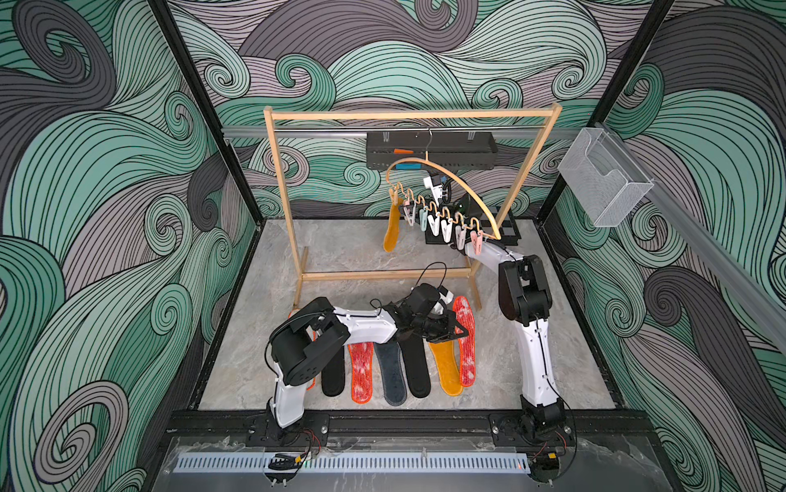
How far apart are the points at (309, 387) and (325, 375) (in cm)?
5.0
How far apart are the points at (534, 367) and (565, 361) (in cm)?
31.5
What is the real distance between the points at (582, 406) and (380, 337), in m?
0.605
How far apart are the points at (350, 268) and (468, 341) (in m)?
0.479
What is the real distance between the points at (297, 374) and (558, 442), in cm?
68.1
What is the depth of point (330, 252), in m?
1.128
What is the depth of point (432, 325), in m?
0.751
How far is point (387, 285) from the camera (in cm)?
102.6
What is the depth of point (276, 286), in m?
1.028
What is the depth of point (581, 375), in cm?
84.0
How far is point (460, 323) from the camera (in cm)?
82.0
